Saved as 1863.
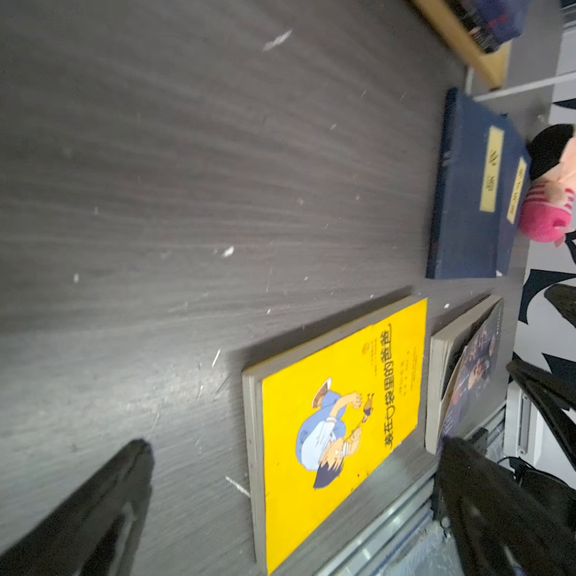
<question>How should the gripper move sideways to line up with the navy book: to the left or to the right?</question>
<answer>right</answer>
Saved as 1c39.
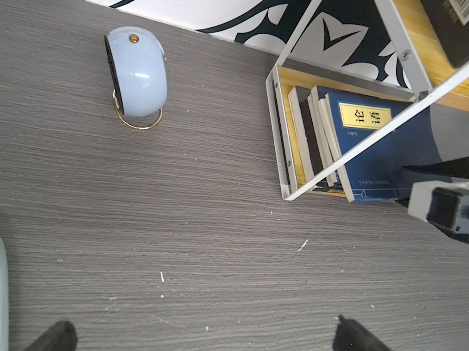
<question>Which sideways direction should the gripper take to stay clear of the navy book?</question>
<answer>left</answer>
